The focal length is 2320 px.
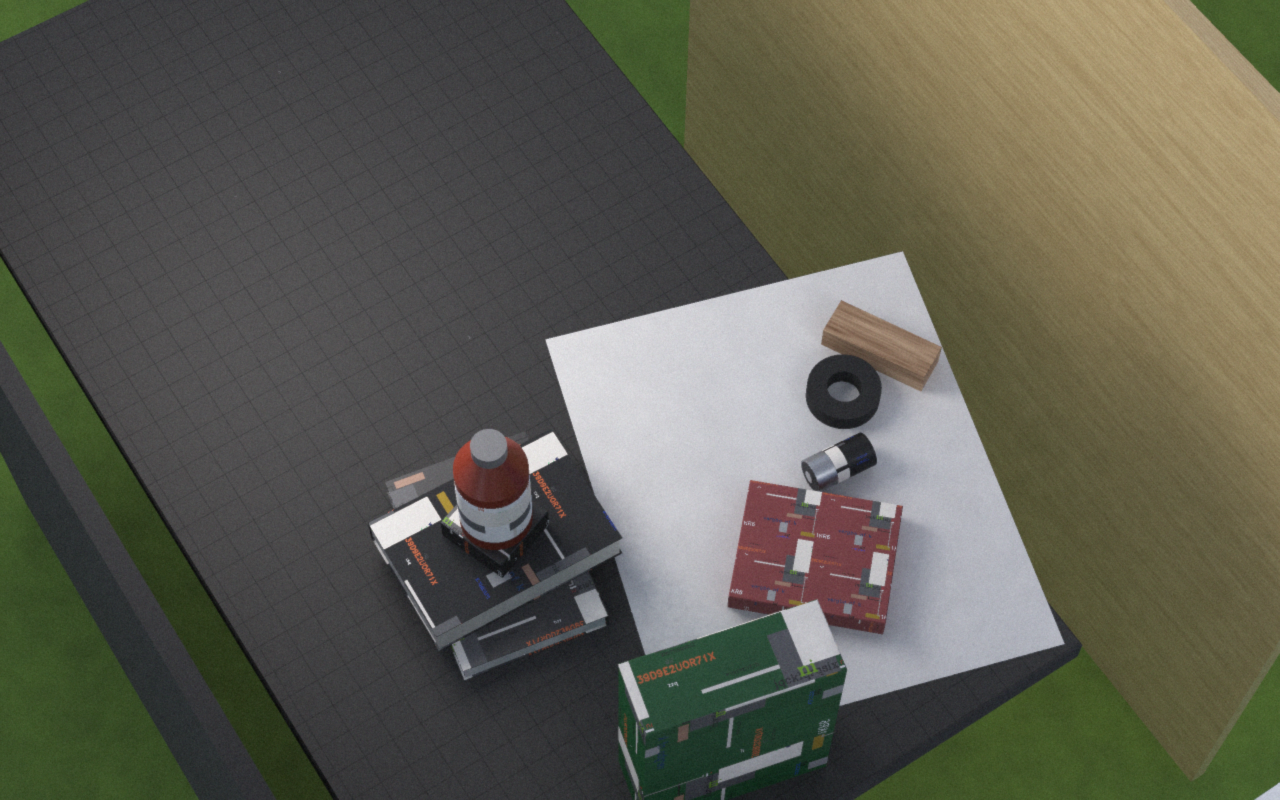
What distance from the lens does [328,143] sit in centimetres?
228.6

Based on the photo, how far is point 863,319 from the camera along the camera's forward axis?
215.9 cm

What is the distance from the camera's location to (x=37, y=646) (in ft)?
9.683

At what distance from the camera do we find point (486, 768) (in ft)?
6.470

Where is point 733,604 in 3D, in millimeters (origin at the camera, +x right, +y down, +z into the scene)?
(82, 179, 2037)

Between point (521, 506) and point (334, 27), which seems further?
point (334, 27)

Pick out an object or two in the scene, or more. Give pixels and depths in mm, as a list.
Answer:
- battery (839, 462): 2081 mm

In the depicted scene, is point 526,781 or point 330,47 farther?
point 330,47

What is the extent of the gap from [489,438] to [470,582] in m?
0.170

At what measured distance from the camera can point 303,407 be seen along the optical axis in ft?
7.026

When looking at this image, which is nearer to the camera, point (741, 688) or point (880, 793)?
point (741, 688)

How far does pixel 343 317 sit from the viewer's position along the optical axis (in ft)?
7.182

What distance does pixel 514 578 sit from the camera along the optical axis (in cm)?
200.1

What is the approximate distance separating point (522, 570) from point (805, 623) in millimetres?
305

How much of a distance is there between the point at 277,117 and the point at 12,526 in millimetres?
973

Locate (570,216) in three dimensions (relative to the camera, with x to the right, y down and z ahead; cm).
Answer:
(-6.7, -17.8, 224.6)

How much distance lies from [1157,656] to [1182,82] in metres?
0.898

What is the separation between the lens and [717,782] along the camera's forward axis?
1.911 meters
